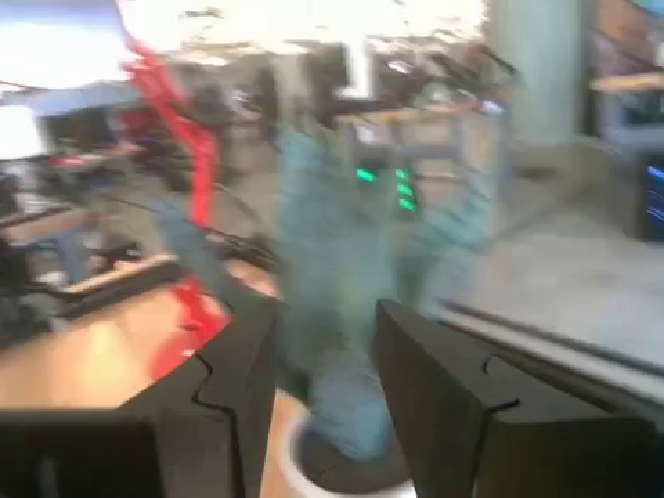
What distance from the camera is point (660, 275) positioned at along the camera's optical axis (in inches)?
92.11

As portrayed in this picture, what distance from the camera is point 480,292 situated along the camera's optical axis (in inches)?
98.12

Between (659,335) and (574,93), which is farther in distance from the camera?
(574,93)

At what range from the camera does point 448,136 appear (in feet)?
11.53

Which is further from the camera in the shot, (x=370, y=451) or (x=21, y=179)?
(x=21, y=179)

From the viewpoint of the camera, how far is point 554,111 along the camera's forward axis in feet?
14.68

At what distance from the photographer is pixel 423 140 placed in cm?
355.3

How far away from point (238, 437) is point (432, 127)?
368.2cm

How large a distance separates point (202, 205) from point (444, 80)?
3.70m

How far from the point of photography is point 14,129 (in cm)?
190.1

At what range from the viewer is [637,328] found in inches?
77.61

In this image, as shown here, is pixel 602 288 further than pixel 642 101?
No

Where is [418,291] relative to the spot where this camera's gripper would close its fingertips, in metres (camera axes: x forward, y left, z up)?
(0.094, -0.038, 0.000)

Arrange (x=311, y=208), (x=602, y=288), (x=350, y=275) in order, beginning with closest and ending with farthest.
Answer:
1. (x=311, y=208)
2. (x=350, y=275)
3. (x=602, y=288)

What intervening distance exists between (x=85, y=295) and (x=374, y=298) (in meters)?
0.69

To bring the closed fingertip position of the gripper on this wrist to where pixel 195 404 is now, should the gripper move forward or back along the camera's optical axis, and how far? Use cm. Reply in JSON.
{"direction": "back", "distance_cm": 5.4}

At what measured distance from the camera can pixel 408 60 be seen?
3.80 m

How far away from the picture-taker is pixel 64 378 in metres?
0.51

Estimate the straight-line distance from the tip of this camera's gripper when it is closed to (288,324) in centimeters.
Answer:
7.9

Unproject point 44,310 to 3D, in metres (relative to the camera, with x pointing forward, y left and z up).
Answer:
(0.655, 0.447, -0.096)

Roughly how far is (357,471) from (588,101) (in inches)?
200.04

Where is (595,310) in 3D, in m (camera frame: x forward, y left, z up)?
(2.144, -1.188, -0.279)

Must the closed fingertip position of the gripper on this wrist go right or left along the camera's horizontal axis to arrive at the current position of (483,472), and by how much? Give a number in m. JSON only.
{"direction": "right", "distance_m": 0.021}

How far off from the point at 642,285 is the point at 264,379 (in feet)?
8.75

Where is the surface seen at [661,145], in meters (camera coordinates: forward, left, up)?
(2.688, -1.845, 0.580)

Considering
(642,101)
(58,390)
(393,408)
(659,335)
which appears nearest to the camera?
(393,408)

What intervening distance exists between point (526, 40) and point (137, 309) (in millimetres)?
4612
